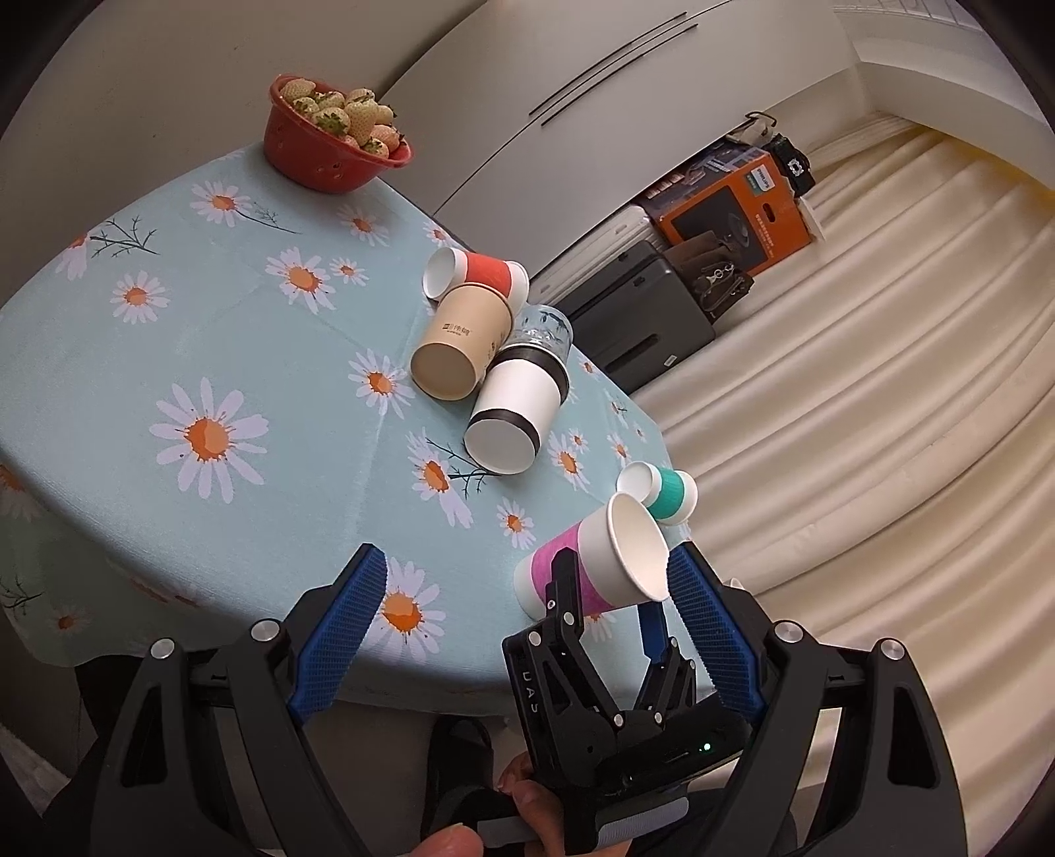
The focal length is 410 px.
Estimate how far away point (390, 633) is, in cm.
18.2
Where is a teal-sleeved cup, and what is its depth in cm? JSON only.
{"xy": [664, 492], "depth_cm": 45.8}
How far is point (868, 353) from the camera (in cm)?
90.2
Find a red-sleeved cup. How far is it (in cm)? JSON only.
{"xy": [452, 265], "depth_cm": 34.8}
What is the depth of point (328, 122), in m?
0.235
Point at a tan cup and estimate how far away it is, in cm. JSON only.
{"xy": [470, 325], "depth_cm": 29.1}
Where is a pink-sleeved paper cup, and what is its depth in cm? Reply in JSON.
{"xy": [620, 546], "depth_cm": 23.6}
